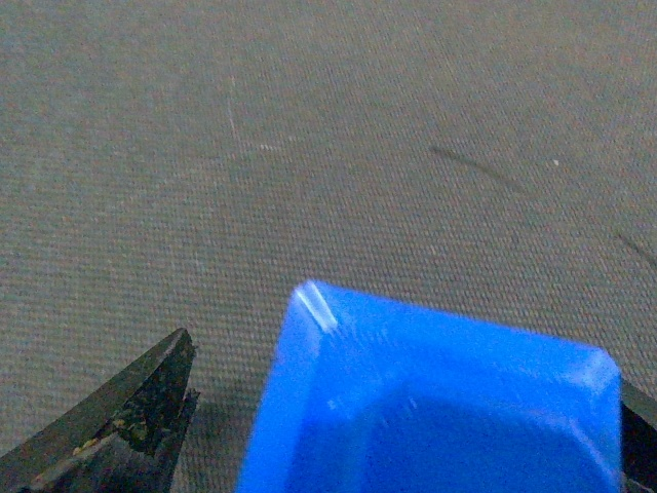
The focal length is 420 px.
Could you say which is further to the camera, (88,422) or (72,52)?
(72,52)

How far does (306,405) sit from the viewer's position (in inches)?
2.06

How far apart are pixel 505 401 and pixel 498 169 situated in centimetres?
11.3

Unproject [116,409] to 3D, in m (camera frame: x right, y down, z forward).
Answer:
(-0.037, 0.026, 0.070)

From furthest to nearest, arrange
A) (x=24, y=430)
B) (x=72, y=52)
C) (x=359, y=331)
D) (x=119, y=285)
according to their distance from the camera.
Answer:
(x=72, y=52) > (x=119, y=285) > (x=24, y=430) > (x=359, y=331)

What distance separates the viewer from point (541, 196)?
0.145m

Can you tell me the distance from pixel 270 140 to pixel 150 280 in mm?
64

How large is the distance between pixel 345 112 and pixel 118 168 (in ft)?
0.274

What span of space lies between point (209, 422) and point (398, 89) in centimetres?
13.8

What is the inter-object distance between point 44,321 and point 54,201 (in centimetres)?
4.2

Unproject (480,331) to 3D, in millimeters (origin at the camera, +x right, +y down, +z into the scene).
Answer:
(21, 11, 62)

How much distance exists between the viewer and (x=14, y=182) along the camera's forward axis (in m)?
0.136

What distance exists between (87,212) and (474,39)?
174 mm

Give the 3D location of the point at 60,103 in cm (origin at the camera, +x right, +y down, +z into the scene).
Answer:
(-10.3, -5.7, 15.2)

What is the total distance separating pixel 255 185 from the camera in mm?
140

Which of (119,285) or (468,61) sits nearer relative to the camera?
(119,285)

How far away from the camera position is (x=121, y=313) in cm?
11.9

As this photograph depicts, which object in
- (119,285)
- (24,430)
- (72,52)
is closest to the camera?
(24,430)

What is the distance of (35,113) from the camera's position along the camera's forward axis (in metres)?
0.149

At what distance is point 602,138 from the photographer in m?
0.161

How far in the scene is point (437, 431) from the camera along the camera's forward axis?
0.176 feet

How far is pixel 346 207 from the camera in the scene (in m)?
0.137

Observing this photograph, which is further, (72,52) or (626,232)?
(72,52)
